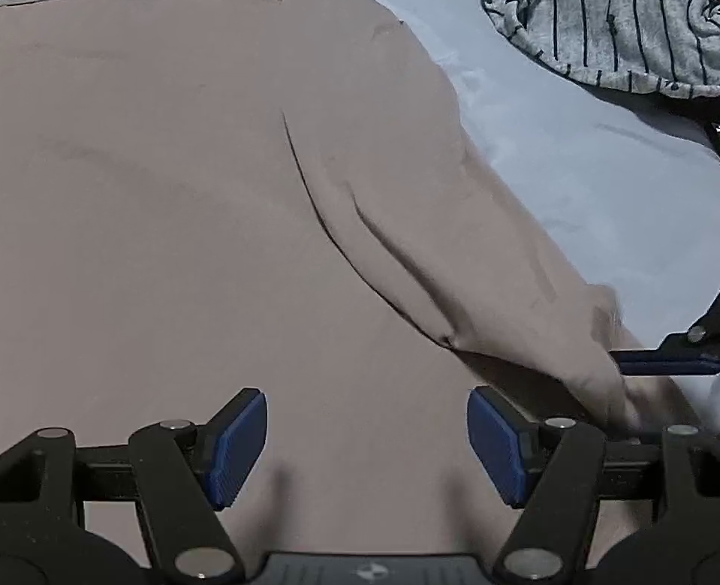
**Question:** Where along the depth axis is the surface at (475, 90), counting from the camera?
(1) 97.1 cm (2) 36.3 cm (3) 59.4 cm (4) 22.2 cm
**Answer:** (2)

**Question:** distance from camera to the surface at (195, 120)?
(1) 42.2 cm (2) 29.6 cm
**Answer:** (2)

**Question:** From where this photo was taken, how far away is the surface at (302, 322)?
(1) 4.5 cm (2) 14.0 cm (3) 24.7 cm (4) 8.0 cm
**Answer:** (3)

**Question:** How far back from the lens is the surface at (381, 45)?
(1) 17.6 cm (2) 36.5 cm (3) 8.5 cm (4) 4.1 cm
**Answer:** (2)

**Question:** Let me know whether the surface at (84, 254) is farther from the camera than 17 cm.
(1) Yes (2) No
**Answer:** (1)

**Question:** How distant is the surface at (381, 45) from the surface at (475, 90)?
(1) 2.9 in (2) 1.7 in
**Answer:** (1)

